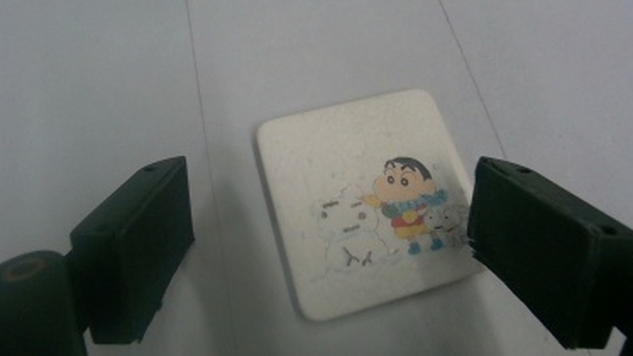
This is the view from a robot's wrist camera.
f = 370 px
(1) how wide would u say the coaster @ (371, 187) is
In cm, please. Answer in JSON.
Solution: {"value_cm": 5.7}
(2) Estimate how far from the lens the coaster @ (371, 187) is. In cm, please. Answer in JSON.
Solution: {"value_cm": 10.5}
